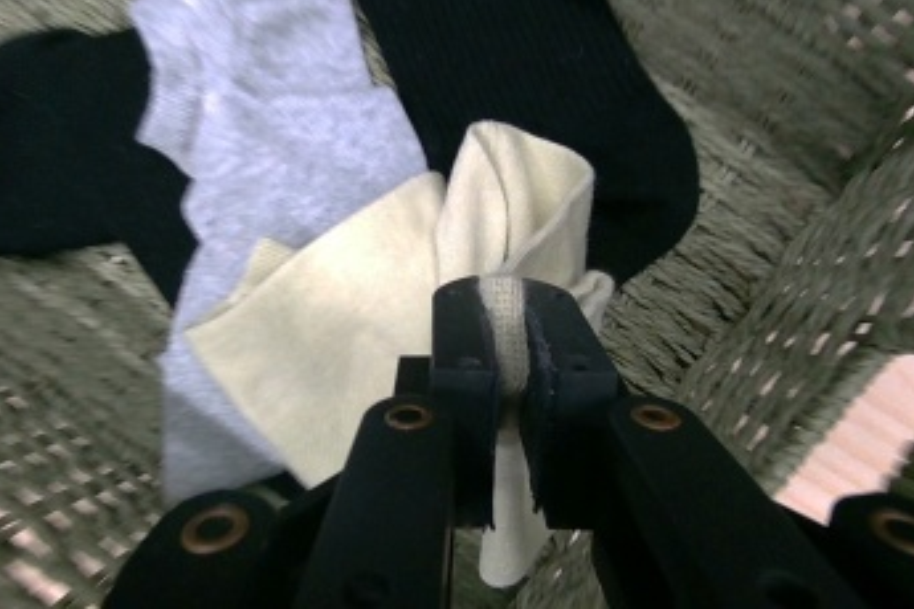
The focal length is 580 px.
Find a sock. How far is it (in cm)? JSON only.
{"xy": [51, 181], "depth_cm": 19.1}
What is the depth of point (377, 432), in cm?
7.0
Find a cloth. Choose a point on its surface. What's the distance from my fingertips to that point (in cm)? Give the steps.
Where the fingertips would meet: at (492, 324), depth ≈ 11.2 cm
Cloth: at (321, 319), depth ≈ 16.0 cm
Ahead = object depth − fingertip depth = 16.0 − 11.2 = 4.8 cm
Right of the fingertips ≈ -4.3 cm
Down from the fingertips ≈ 0.1 cm
Total distance = √(ahead² + right² + down²) = √(4.8² + (-4.3)² + 0.1²) = 6.4 cm
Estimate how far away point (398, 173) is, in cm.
18.3
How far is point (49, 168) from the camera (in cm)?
19.0
